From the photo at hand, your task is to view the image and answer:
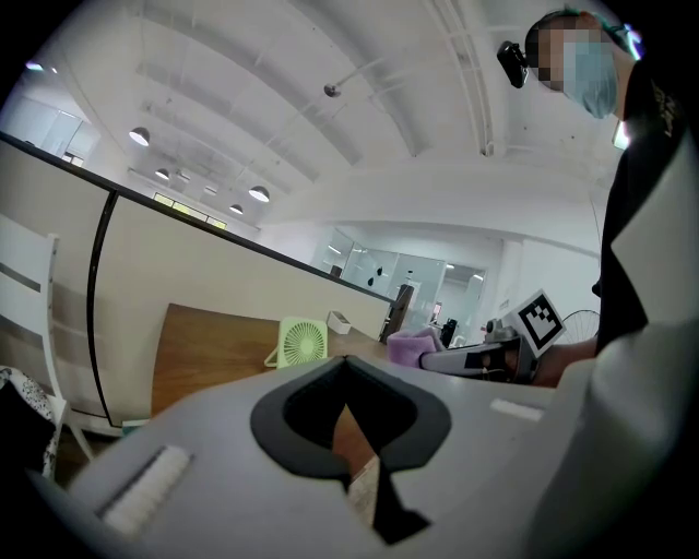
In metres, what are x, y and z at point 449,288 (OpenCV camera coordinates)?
(2.743, 0.317, 3.968)

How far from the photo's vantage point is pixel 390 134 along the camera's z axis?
2.443 m

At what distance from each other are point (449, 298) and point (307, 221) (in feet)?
13.964

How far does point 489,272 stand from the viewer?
9.681 feet

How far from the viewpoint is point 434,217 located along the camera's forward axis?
2091mm

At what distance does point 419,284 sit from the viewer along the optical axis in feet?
13.051

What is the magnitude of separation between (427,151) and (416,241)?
2169 millimetres

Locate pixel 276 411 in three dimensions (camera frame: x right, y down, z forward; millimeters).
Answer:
(-25, 48, 46)

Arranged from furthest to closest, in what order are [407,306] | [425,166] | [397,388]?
[425,166], [407,306], [397,388]

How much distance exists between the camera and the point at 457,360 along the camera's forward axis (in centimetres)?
16.3

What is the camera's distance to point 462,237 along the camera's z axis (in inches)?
132.03

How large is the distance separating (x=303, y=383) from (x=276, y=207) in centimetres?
657.3

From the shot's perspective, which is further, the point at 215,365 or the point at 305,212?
the point at 305,212

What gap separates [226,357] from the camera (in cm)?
31.0

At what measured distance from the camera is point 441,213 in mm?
2032

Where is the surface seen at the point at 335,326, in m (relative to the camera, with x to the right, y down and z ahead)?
(-0.059, 0.279, 0.892)

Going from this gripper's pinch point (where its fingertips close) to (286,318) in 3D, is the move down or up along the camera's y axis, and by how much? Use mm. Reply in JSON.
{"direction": "down", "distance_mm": 36}

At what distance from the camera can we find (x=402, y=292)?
6.990 feet

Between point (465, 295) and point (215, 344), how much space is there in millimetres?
4620

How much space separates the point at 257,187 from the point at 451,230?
4.123 metres

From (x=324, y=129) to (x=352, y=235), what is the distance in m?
2.757

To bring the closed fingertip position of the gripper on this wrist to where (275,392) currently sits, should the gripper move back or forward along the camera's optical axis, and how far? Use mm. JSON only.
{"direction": "back", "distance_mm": 52}

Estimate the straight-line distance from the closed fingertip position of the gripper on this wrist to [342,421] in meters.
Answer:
0.284

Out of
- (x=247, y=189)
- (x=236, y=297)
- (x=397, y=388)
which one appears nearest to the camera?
(x=397, y=388)

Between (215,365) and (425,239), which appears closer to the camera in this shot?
(215,365)

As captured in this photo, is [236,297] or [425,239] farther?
[425,239]

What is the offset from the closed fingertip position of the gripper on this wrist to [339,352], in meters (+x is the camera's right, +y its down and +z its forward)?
(-0.037, 0.244, 0.505)
